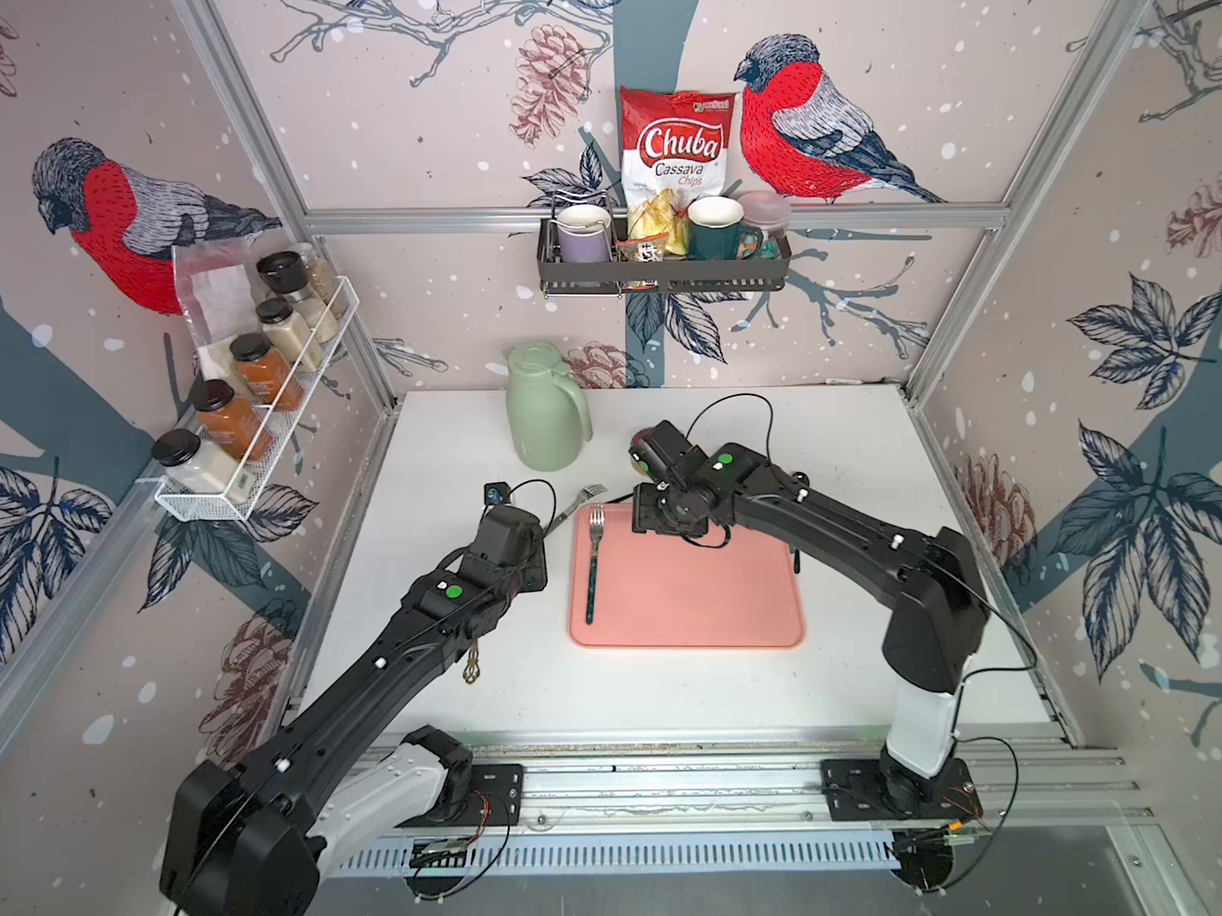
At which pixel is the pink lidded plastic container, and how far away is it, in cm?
(771, 212), 86.1 cm
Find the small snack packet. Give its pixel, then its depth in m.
(653, 248), 0.859 m
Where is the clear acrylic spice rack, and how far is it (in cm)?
(226, 490), 63.2 cm
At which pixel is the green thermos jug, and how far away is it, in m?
(547, 407), 0.967 m
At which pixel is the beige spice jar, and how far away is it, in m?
(286, 331), 0.770 m
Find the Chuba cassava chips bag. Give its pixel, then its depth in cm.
(678, 146), 80.6 cm
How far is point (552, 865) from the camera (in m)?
0.699
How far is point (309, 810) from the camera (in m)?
0.413
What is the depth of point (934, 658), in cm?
47.8
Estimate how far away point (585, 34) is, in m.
0.780
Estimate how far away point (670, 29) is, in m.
0.777
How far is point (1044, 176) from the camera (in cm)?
87.7
